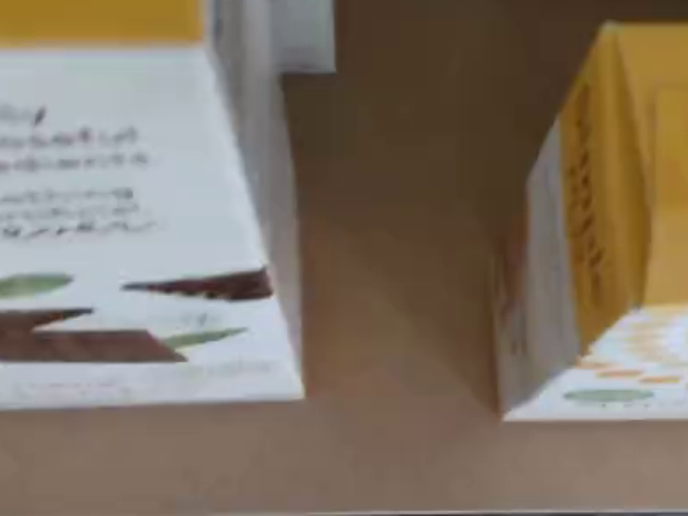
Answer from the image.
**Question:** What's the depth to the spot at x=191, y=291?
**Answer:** 0.163 metres

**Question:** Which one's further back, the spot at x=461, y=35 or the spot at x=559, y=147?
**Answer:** the spot at x=461, y=35

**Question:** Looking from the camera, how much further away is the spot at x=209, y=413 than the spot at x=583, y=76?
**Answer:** 0.105 metres

